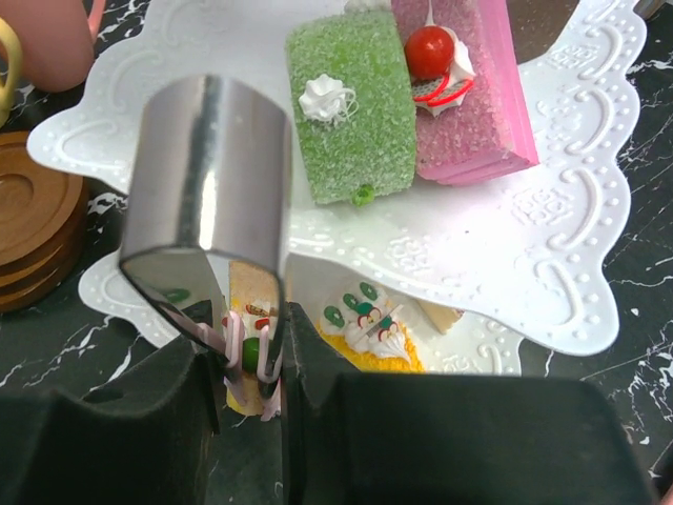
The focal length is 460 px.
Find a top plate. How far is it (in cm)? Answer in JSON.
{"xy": [491, 247], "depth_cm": 14.3}
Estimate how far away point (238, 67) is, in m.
0.196
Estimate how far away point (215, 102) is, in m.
0.077
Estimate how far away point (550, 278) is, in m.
0.132
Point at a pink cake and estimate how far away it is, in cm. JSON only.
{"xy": [475, 141], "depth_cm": 12.9}
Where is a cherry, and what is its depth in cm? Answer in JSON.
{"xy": [429, 42], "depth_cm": 12.5}
